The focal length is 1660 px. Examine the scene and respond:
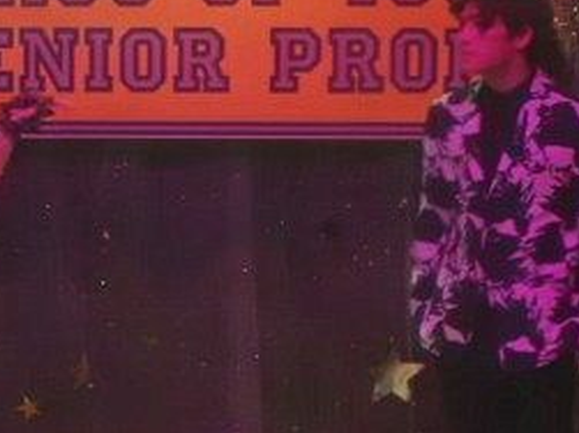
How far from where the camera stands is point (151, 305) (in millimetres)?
5628

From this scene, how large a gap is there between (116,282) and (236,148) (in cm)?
62

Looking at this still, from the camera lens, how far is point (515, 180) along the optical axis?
360cm

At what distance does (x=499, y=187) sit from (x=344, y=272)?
6.64ft

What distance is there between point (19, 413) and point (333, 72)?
158 cm

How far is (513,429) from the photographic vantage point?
12.2 ft

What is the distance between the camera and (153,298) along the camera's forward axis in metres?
5.63

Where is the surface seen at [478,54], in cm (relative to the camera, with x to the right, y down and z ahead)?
(41, -35, 363)

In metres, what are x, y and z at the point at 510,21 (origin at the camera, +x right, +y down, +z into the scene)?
(0.47, -0.42, 3.60)

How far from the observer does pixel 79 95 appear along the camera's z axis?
17.9 feet

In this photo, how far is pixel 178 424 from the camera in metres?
5.64

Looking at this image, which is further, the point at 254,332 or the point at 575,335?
the point at 254,332

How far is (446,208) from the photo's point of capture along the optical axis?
3.77 m

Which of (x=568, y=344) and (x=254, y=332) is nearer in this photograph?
(x=568, y=344)

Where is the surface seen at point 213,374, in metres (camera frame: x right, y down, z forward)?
(-0.26, 0.54, 5.62)

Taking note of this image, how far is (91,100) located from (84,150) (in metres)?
0.21

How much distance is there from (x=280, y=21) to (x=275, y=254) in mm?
785

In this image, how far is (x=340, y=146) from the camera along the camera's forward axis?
5.56 metres

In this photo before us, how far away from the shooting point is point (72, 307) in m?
5.61

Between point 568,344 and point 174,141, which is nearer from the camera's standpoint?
point 568,344

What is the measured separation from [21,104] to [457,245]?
1010 mm
